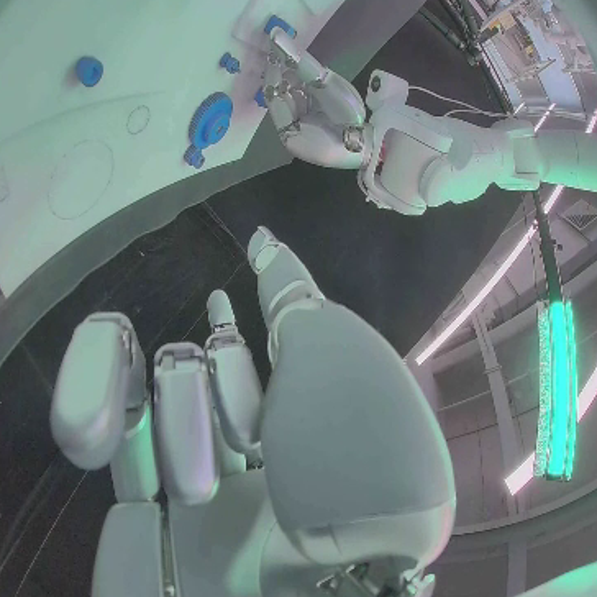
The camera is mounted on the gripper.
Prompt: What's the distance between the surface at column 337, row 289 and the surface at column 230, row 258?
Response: 52.1 centimetres

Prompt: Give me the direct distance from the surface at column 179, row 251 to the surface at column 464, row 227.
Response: 137.4 centimetres

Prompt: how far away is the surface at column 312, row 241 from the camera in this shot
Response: 99.7 centimetres

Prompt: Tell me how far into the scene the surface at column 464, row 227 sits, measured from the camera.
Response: 100.4 centimetres

